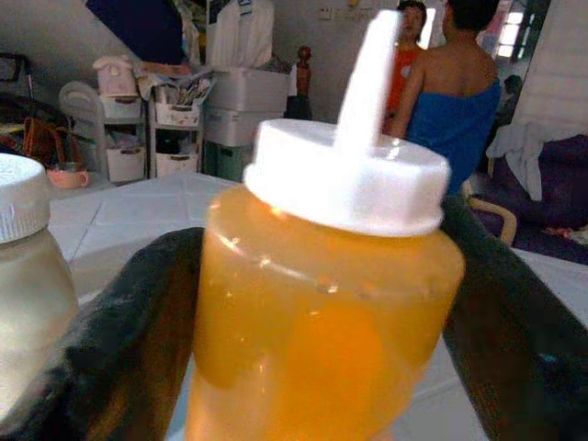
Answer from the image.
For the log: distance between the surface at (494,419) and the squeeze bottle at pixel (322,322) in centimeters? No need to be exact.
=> 4
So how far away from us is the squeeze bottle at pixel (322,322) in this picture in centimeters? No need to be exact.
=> 6
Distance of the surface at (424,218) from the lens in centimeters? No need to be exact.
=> 6
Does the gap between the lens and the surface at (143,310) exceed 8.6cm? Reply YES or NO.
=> NO
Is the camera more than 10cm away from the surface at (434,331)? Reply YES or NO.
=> NO
